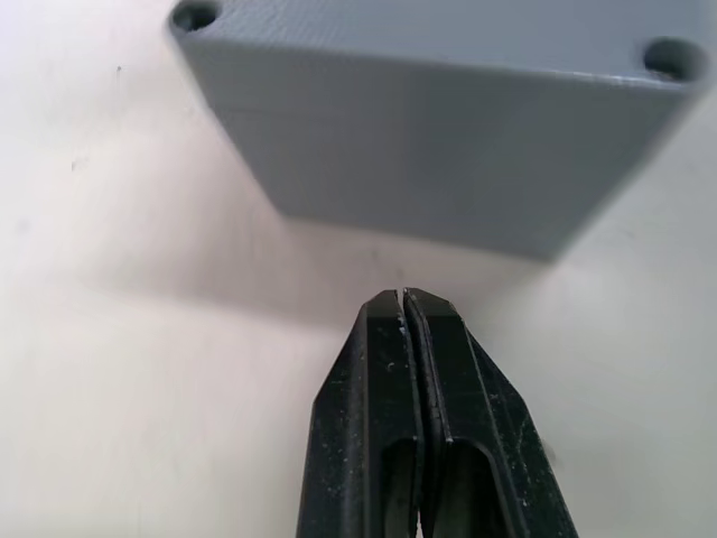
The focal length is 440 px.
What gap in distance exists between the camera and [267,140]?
8.4cm

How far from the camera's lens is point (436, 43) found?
0.060 m

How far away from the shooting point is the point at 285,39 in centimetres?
6.3

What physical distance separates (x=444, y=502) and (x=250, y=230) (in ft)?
0.264

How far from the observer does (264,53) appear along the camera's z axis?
6.5 centimetres

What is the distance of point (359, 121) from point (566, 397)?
7.2 centimetres

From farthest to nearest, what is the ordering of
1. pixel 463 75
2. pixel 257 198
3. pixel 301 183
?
pixel 257 198 → pixel 301 183 → pixel 463 75

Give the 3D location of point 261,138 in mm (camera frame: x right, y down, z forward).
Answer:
(-18, -24, 83)

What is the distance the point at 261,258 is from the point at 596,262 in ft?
0.270

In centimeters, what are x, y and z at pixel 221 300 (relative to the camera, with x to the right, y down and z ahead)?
(-3.4, 0.8, 11.0)

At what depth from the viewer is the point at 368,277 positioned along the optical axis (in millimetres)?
109

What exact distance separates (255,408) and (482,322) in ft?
0.182

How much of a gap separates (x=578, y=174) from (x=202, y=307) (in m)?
0.088

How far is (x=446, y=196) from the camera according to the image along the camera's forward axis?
0.086 meters

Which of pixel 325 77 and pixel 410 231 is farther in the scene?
pixel 410 231

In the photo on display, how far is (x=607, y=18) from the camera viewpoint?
6.0 cm

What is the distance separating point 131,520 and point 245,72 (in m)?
0.095

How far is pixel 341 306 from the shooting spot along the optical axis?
107 mm

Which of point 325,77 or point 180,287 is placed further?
point 180,287

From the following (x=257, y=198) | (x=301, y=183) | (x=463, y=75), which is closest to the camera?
(x=463, y=75)

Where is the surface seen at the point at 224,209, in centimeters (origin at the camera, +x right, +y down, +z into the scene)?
(-3.6, -1.6, 11.9)

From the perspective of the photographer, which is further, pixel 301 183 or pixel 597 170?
pixel 301 183

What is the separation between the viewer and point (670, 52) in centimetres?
5.9
